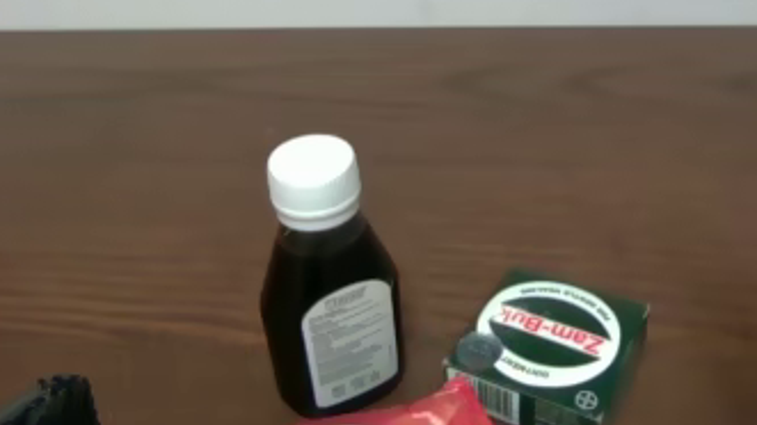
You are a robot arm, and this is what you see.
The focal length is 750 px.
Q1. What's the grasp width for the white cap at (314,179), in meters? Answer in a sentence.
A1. The real-world width of the white cap at (314,179) is close to 0.030 m.

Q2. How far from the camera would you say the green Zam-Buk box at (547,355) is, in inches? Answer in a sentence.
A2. The green Zam-Buk box at (547,355) has a depth from the camera of 11.1 in.

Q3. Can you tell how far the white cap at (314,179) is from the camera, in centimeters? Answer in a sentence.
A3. The white cap at (314,179) lies at roughly 24.3 cm from the camera.

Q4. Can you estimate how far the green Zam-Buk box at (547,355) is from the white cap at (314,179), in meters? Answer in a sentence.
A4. Measured point to point, the white cap at (314,179) and the green Zam-Buk box at (547,355) are 0.114 m apart.

